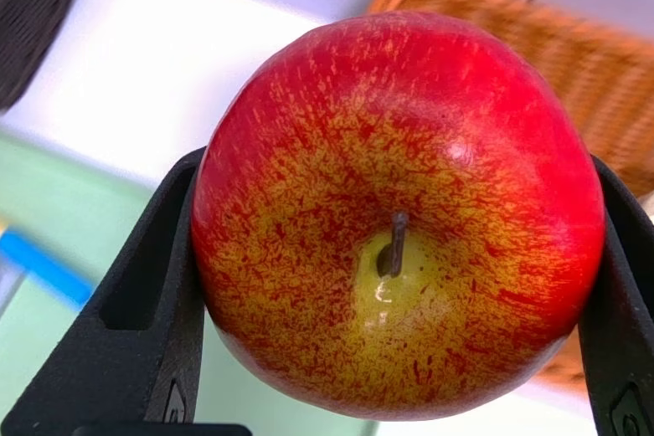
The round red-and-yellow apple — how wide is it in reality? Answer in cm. Approx. 6.7 centimeters
